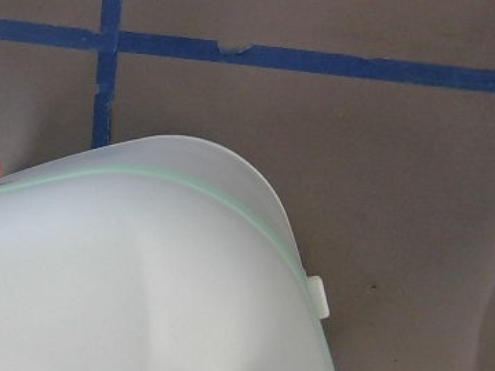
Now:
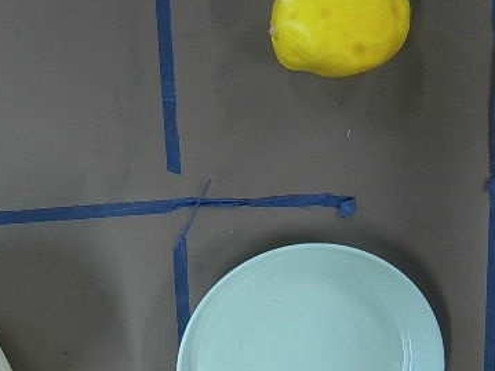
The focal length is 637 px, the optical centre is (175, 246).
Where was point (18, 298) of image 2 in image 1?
[328, 192]
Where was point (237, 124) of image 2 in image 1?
out of view
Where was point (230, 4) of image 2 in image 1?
out of view
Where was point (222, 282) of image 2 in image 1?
out of view
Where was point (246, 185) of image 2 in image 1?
out of view
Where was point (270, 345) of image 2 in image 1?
out of view
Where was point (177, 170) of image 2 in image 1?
out of view
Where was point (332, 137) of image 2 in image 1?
out of view
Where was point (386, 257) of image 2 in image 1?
out of view
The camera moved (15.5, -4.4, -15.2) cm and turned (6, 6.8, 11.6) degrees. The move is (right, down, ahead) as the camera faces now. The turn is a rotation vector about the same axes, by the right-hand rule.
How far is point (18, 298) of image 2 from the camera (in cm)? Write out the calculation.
Same point in image 1: (328, 192)
Lens distortion: small
With the camera's turn undone = (328, 192) rotated by (-6, -6.8, -11.6) degrees = (243, 238)
Parallax in x = 243 - 18 = 225 px
Pixels from centre = 243 - 175 = 68 px
Depth = (focal length * move right - pixels from centre * move ahead) / parallax = (637 * 15.5 - 68 * (-15.2)) / 225 = (9873.5 - (-1033.6)) / 225 = 10907.1 / 225 = 48.5 cm
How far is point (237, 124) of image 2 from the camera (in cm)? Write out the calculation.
Same point in image 1: out of view, so can't triangulate
Depth ~ 46.2 cm
